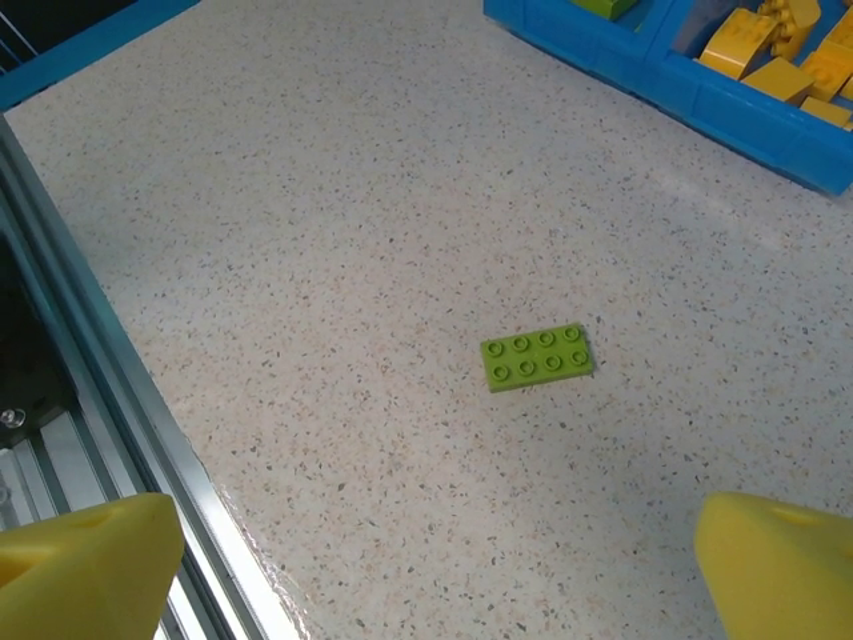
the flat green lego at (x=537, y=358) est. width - 3.3 centimeters
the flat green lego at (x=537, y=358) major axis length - 6.5 centimeters
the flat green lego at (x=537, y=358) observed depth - 32.1 centimeters
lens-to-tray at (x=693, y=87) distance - 34.6 centimeters
